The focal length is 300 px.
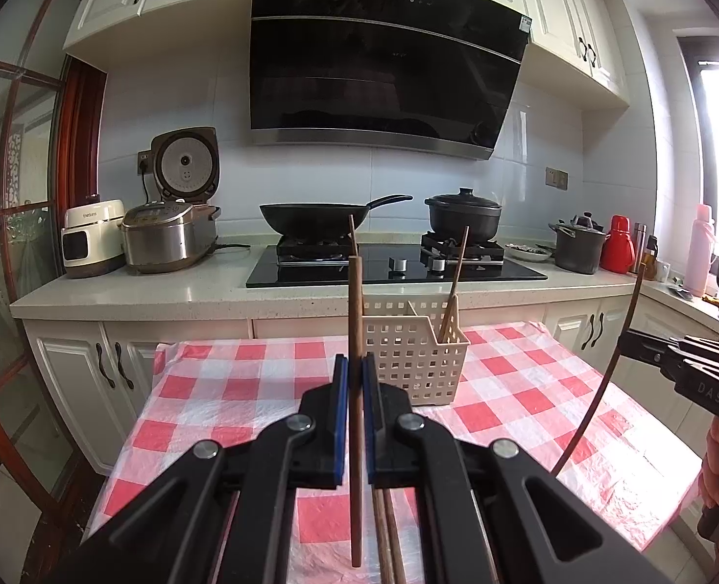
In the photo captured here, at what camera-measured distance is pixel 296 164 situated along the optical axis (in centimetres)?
102.6

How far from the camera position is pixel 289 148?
100.1 centimetres

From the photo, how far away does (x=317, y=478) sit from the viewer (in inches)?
2.55

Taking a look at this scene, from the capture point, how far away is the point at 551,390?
0.428 m

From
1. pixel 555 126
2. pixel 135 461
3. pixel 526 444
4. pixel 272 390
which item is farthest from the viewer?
pixel 555 126

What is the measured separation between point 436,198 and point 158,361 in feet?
2.823

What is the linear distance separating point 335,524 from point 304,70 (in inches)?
41.07

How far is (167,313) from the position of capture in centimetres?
51.7

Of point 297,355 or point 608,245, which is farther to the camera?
point 608,245

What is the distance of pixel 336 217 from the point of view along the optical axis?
2.400 feet

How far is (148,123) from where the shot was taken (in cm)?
83.8

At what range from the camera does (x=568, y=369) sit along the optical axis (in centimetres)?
48.2

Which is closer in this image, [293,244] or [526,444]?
[526,444]

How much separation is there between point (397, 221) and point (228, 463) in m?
1.168

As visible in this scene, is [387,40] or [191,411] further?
[387,40]

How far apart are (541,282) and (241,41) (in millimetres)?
1341

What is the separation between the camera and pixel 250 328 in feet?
1.908

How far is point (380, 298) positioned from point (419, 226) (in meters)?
0.838

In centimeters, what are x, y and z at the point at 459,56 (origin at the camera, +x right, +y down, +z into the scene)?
(33.0, -77.0, 72.8)

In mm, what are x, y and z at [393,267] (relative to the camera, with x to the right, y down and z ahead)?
(79, -58, 710)

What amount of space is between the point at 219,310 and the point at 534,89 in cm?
163.6

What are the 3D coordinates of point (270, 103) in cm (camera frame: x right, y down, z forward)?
(-28.2, -59.8, 79.6)

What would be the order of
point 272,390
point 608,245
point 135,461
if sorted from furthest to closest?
point 608,245 → point 272,390 → point 135,461
